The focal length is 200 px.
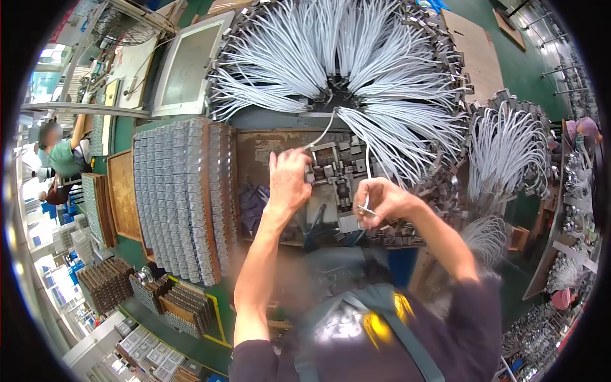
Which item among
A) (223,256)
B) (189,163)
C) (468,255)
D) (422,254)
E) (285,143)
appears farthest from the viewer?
(422,254)

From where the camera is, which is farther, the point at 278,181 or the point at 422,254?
the point at 422,254

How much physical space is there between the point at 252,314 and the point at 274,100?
21.04 inches

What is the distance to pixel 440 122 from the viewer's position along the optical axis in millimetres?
451

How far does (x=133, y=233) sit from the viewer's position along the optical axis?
0.813 m

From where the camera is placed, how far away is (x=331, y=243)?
25.23 inches

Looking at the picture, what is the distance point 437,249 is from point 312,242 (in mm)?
370

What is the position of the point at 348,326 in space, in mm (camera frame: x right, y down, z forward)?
(64, 229, 264)

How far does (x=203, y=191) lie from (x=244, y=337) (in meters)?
0.371

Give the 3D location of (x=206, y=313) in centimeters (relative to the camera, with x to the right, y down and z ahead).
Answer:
(-112.4, 136.0, 159.3)

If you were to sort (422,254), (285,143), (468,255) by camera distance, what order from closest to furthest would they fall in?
(468,255) → (285,143) → (422,254)

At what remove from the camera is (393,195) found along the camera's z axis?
32.6 centimetres

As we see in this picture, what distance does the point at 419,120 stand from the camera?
466 millimetres

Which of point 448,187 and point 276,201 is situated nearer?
point 276,201

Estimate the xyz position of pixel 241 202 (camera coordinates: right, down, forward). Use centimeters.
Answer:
(-23.6, 4.6, 64.5)

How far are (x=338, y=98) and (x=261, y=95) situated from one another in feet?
0.894

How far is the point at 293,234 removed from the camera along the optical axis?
664 millimetres

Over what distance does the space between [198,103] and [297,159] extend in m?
0.564

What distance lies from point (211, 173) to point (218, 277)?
32.6 cm

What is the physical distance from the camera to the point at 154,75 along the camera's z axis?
0.700m

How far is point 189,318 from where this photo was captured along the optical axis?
4.587ft

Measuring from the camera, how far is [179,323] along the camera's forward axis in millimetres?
1416

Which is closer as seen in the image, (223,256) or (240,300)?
(240,300)
